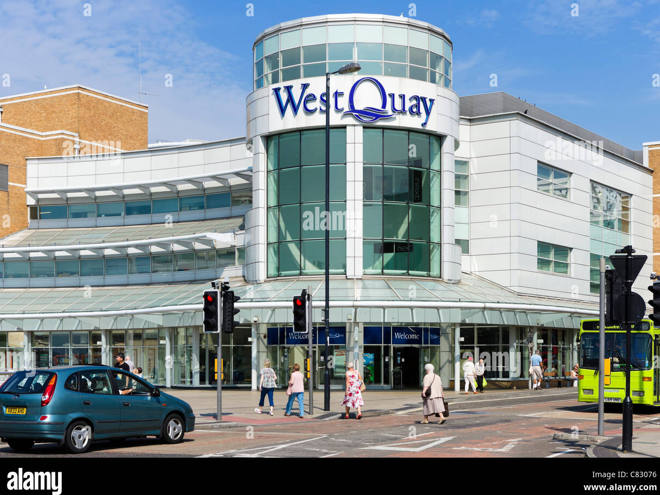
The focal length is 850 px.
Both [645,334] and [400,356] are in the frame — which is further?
[400,356]

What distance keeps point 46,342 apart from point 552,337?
2627 centimetres

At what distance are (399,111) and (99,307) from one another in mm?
18221

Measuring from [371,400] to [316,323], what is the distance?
648cm

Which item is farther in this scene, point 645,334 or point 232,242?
point 232,242

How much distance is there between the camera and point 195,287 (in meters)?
43.7

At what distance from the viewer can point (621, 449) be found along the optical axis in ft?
47.2

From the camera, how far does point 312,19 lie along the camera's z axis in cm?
3918

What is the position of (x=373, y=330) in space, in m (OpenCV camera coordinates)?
(1.88, 3.55, 36.50)

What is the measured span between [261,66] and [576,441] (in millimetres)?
28488

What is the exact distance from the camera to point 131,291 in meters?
46.6

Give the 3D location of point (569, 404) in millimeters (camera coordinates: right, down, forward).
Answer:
(8035, 5281, 28642)

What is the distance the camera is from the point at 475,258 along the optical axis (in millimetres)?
44140

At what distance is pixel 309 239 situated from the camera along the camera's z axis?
127ft

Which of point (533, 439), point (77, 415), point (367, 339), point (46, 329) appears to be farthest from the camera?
point (46, 329)

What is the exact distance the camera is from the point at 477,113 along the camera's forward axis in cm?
4882

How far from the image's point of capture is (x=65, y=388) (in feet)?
47.9

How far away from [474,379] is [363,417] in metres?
12.0

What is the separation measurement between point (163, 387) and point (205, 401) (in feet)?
36.6

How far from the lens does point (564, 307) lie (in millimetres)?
41633

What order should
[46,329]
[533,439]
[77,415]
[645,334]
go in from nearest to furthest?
[77,415], [533,439], [645,334], [46,329]

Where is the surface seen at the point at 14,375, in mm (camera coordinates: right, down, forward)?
(-5614, 2277, 15194)

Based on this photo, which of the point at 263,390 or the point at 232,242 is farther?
the point at 232,242
